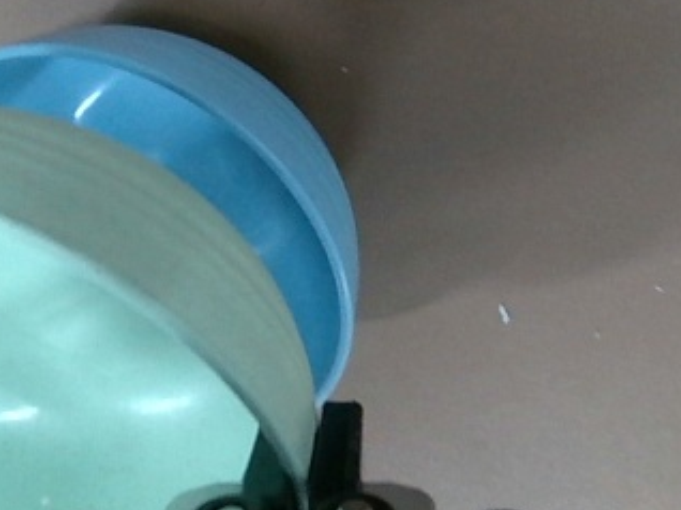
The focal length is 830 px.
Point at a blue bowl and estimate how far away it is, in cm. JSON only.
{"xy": [264, 151], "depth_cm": 18.7}
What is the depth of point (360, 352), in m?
0.301
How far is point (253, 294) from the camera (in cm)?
13.1
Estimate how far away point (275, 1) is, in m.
0.238
